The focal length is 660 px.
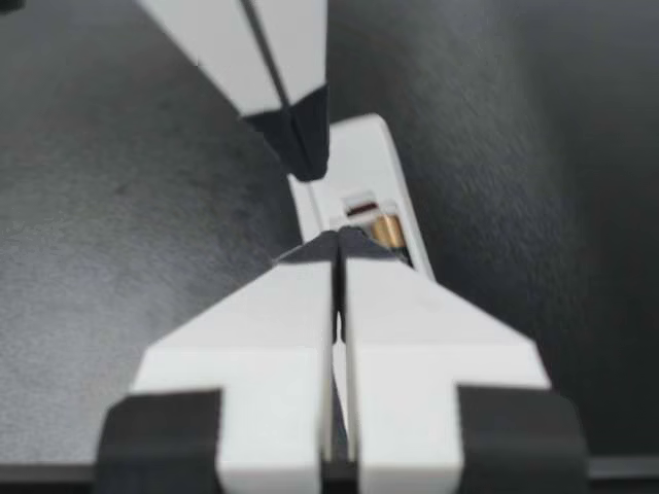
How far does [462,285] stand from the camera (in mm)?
310

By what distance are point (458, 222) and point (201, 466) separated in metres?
0.277

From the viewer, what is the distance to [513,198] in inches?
12.62

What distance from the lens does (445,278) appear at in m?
0.313

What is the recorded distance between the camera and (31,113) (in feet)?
1.287

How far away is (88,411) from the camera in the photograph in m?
0.322

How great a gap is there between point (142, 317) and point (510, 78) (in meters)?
0.227

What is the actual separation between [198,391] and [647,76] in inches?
13.18

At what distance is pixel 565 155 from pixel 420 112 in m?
0.076

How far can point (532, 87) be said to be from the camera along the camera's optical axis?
0.338 metres

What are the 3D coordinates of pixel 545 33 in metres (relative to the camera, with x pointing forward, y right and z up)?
(0.348, 0.116, 0.119)

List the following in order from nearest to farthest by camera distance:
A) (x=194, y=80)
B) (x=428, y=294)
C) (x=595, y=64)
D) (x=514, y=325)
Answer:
1. (x=428, y=294)
2. (x=514, y=325)
3. (x=595, y=64)
4. (x=194, y=80)

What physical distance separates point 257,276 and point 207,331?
258 mm

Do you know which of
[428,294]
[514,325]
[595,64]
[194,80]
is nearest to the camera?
[428,294]

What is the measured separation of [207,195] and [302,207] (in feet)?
0.177

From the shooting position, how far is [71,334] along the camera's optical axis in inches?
13.32

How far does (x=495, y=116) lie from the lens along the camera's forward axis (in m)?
0.336

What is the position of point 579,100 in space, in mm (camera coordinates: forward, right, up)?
(331, 128, 79)

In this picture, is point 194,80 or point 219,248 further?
point 194,80

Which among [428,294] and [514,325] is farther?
[514,325]

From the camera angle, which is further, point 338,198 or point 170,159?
point 170,159

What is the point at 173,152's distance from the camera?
0.365 m

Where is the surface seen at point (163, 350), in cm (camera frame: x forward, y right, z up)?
(6.9, -1.7, -1.0)
